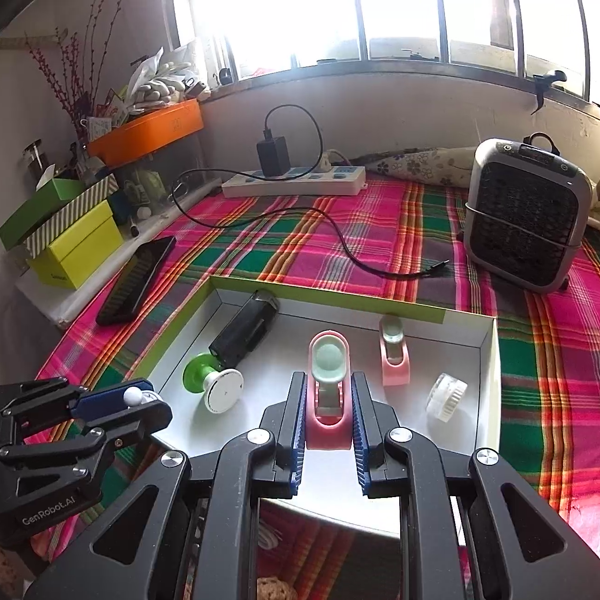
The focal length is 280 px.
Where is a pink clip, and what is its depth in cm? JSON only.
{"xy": [328, 390], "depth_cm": 10.8}
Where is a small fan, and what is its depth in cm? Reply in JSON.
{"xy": [528, 205], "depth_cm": 18.3}
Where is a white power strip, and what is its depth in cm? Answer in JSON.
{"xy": [341, 180], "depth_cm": 39.8}
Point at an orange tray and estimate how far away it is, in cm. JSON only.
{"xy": [151, 132], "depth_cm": 37.4}
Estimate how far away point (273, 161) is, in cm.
42.6
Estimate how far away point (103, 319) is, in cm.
26.9
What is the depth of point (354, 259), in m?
0.284
